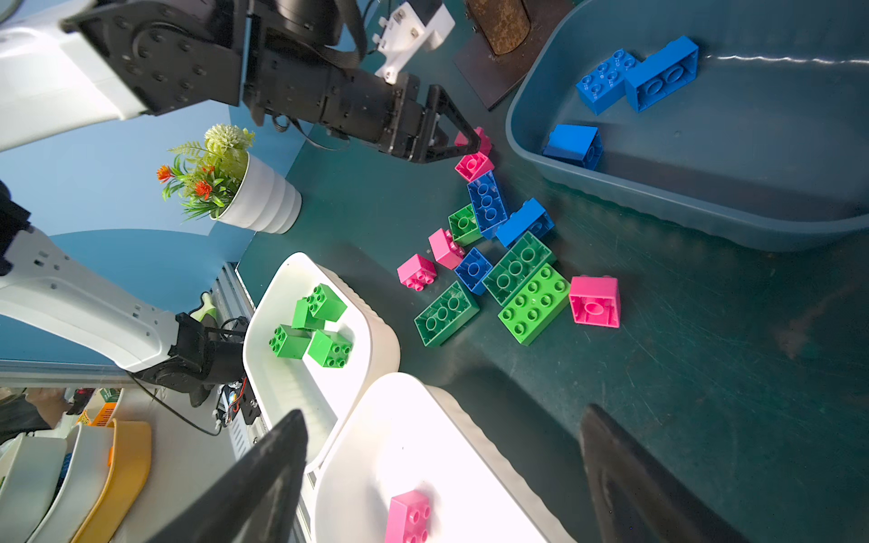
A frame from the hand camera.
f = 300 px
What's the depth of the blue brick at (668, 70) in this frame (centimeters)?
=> 25.6 centimeters
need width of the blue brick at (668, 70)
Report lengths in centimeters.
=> 3.8 centimeters
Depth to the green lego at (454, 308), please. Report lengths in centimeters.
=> 31.3 centimeters
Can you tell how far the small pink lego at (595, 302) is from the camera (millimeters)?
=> 229 millimeters
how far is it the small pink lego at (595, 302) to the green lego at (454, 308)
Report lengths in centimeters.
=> 13.3 centimeters
